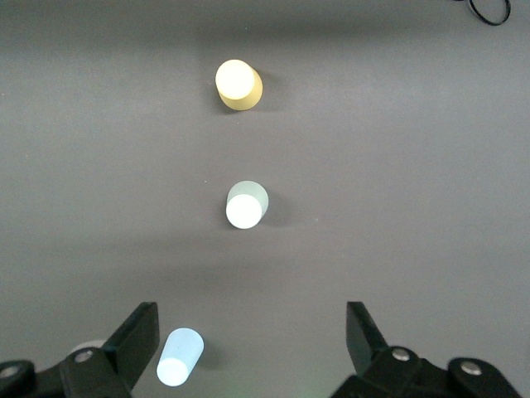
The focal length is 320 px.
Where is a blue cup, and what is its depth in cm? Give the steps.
Location: (180, 356)
Opposite edges: (163, 349), (194, 365)
Span in pixels = sqrt((194 - 163)^2 + (365 - 349)^2) = 35 px
True span: about 6.5 cm
Depth = focal length * true span / span in pixels = 320 * 6.5 / 35 = 59.4 cm
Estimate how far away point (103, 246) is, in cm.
61.4
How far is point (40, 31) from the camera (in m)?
0.54
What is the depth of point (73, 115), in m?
0.57
